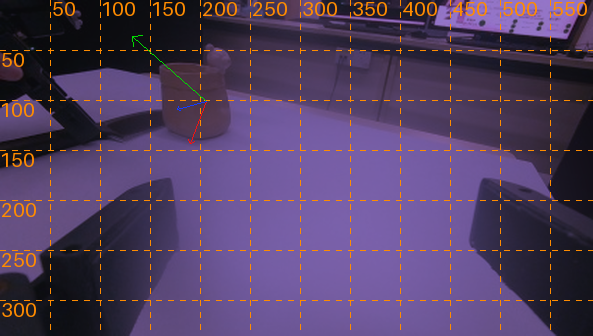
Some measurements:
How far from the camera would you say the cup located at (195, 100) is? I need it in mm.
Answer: ~347 mm
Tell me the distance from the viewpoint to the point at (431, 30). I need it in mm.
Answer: ~1529 mm
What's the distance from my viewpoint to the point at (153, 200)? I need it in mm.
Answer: ~73 mm
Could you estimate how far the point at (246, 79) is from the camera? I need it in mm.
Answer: ~1695 mm
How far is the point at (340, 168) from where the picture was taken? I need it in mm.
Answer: ~334 mm
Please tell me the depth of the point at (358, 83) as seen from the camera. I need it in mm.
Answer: ~1468 mm
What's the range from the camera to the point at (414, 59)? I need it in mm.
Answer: ~1345 mm
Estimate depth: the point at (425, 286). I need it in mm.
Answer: ~197 mm
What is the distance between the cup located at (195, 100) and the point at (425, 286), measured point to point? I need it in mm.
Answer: ~294 mm
